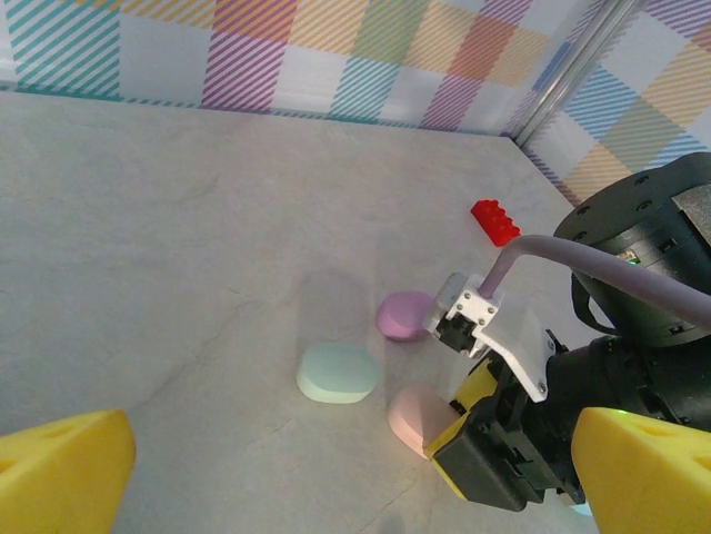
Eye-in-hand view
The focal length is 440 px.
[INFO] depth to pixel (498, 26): 62.7 cm
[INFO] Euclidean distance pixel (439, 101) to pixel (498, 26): 13.0 cm
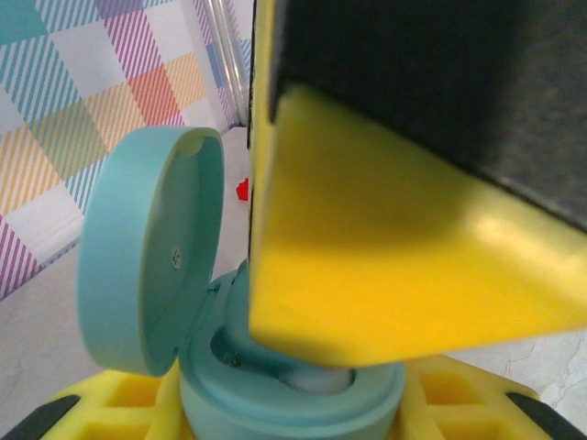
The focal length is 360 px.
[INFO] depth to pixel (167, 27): 64.1 cm
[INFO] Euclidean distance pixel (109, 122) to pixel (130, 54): 12.0 cm
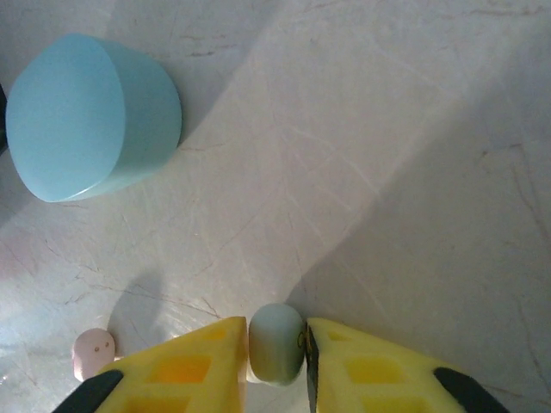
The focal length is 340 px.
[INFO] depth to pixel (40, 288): 16.4 cm
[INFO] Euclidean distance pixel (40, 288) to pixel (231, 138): 13.6 cm
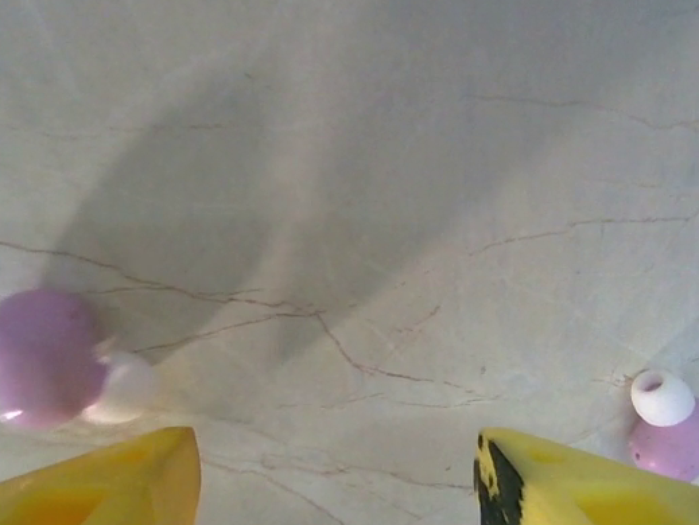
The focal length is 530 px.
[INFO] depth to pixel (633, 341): 12.2 cm
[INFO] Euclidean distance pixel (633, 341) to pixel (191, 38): 11.1 cm
